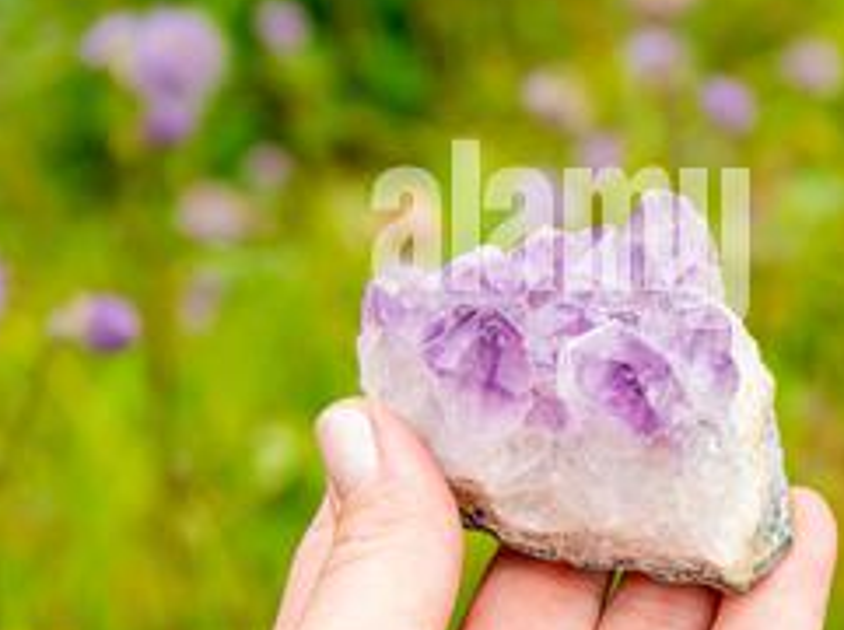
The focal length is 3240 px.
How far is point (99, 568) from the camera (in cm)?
74.8
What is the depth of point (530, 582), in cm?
56.0
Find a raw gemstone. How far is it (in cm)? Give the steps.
Location: (593, 397)
Endpoints: (386, 271), (789, 523)
Apparent span = sqrt((789 - 386)^2 + (523 - 271)^2) = 475 px
Physical span ≈ 7.8 cm
Distance from the camera = focal length * physical span / apparent span = 3240 * 7.8 / 475 = 53.2 cm
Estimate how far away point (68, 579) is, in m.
0.75
